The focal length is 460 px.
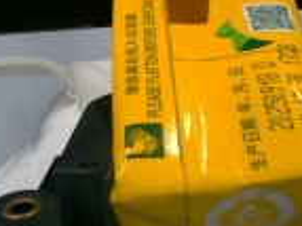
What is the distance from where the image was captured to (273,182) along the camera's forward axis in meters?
0.06

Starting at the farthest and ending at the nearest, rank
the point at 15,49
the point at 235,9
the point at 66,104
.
the point at 15,49 → the point at 66,104 → the point at 235,9

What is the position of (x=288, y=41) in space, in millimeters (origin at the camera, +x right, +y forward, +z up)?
(24, 79, 13)

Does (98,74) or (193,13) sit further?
(98,74)

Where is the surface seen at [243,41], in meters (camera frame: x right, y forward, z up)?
(0.016, 0.079, 0.013)

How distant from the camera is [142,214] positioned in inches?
2.62

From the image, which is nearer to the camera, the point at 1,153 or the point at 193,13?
the point at 193,13

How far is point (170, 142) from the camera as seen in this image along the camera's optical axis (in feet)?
0.22

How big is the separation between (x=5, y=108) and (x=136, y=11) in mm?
259

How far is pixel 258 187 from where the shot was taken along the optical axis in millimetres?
63

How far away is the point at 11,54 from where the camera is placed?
369 millimetres

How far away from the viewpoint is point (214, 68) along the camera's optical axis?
76 mm

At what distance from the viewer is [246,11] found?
0.08 meters

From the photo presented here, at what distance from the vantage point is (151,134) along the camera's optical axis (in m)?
0.07

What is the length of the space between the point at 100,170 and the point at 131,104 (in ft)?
0.04
